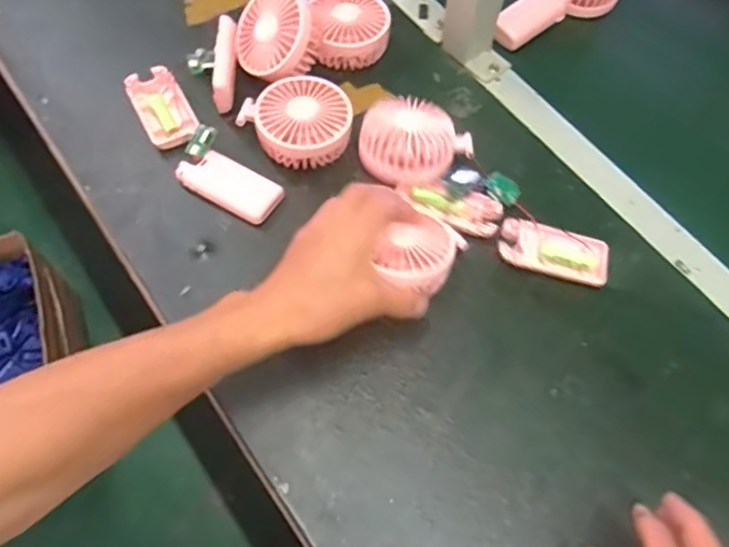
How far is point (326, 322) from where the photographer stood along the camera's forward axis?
0.430 m

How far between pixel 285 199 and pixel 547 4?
39.7 centimetres

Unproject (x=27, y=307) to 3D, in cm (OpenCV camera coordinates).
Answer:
(-57.8, 5.8, 107.1)

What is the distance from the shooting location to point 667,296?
52.9 centimetres

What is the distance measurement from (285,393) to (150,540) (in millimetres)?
785

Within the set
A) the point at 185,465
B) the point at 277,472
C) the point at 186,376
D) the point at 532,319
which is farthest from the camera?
the point at 185,465

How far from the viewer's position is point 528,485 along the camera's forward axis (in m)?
0.449

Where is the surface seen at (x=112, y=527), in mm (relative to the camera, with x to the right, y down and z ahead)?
(-445, 449, 1096)

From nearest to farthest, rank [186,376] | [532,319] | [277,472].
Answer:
[186,376] → [277,472] → [532,319]

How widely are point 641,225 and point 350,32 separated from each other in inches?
13.53

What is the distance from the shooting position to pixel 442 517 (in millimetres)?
437

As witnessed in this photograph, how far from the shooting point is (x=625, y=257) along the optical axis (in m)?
0.543

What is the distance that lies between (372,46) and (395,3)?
0.352 feet

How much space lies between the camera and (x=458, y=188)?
0.541 meters

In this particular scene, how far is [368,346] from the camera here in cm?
49.6

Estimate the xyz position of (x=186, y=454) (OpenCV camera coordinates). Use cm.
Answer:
(-32.3, 33.1, 112.4)

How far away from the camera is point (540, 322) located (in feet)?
1.677

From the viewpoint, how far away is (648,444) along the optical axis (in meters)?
0.469

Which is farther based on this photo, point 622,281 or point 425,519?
point 622,281

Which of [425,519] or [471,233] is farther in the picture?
[471,233]

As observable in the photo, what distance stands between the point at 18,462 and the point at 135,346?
0.090 m

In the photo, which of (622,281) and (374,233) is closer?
(374,233)

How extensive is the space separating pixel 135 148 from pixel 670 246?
50.9 cm
